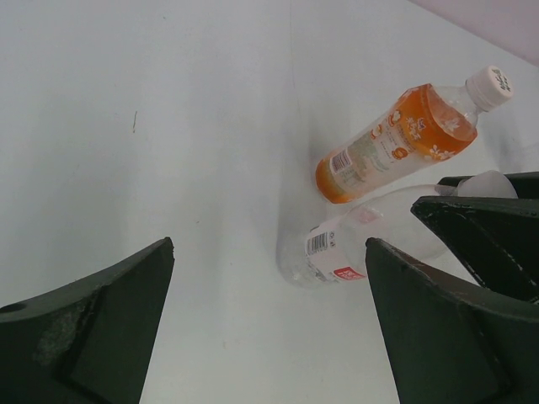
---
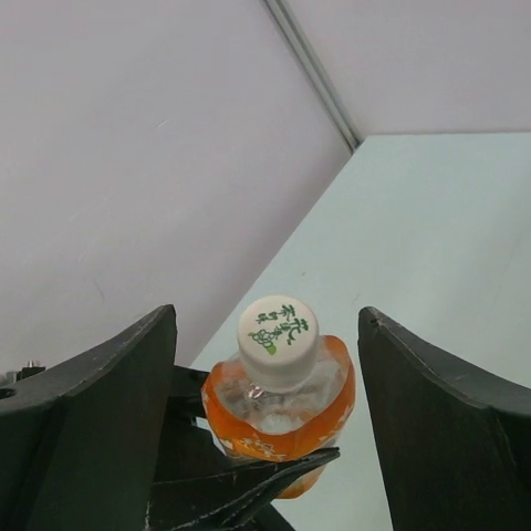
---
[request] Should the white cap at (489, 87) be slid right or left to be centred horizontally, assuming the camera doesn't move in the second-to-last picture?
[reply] left
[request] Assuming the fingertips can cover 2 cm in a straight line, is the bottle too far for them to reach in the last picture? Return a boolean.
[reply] true
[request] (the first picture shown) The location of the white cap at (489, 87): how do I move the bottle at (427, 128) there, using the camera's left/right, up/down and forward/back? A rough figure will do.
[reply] right by 3 cm / up by 2 cm / back by 3 cm
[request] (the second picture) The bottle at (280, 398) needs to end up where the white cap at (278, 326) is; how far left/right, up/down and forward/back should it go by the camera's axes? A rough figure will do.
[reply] left by 0 cm / up by 3 cm / back by 2 cm
